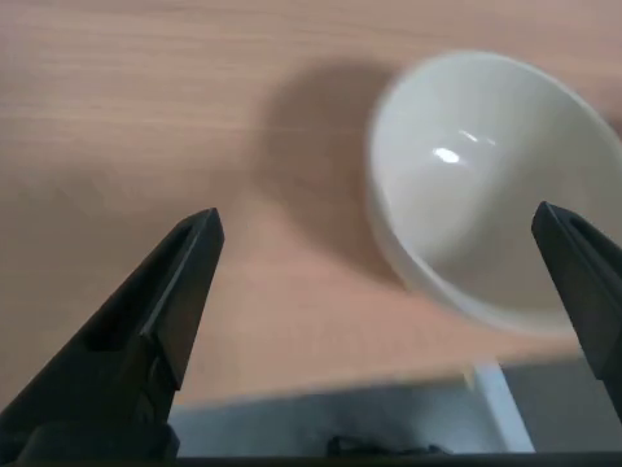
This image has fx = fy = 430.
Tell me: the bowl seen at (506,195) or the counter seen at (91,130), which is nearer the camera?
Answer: counter
